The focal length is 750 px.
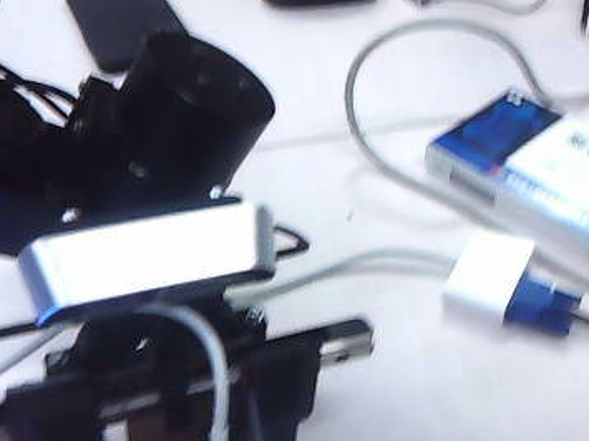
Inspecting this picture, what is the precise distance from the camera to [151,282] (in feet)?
0.769

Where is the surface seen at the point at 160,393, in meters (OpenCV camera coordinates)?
(-0.051, 0.066, 0.300)

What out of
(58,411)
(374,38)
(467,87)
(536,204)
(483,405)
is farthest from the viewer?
(374,38)

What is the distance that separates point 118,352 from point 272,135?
1.040 ft

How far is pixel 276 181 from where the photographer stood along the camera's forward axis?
551mm

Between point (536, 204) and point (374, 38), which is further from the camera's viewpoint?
point (374, 38)

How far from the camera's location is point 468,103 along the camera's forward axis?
597mm

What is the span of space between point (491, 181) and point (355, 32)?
259 mm

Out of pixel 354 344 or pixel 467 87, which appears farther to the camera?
pixel 467 87

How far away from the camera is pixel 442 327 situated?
0.440 meters

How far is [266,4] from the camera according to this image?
74.3cm

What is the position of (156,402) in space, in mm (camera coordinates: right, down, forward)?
(-53, 70, 303)

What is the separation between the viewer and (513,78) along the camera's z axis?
0.615 meters

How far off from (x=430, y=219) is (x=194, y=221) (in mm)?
291

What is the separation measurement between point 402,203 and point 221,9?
0.327 m

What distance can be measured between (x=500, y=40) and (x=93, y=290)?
52.3cm

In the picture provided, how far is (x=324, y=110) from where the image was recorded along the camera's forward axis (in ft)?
1.998

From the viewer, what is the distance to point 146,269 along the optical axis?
235mm

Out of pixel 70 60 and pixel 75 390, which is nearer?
pixel 75 390

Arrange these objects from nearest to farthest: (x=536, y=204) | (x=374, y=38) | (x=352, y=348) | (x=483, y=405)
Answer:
(x=352, y=348), (x=483, y=405), (x=536, y=204), (x=374, y=38)

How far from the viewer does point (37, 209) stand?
1.144 ft

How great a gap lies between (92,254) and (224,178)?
105mm

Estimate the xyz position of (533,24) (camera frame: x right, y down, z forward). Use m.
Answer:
(0.218, -0.181, 0.670)
